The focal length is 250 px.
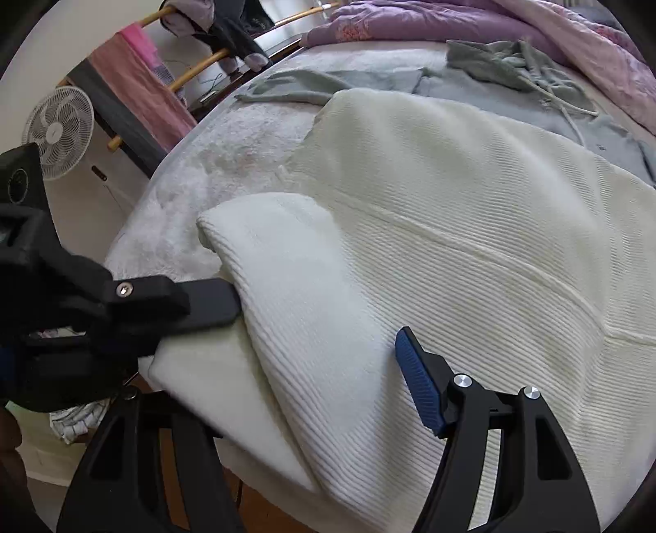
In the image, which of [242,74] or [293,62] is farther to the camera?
[242,74]

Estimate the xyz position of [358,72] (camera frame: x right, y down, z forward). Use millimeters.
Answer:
(62, -384, 387)

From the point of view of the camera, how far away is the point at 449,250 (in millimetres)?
132

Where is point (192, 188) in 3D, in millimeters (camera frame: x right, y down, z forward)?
(-220, -130, 358)

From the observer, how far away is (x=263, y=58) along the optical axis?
1.062 m

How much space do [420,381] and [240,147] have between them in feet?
1.336

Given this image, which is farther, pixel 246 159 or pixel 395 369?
pixel 246 159

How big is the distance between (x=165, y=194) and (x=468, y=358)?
496 millimetres

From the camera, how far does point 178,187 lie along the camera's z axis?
14.86 inches

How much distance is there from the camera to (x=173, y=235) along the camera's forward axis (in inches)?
12.57

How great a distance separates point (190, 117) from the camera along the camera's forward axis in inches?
37.79

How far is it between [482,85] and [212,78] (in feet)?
5.576

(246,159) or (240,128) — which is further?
(240,128)

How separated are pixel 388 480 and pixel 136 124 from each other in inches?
51.91

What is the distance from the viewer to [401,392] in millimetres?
99

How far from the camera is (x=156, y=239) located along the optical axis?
0.331m

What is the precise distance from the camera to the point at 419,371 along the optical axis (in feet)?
0.275
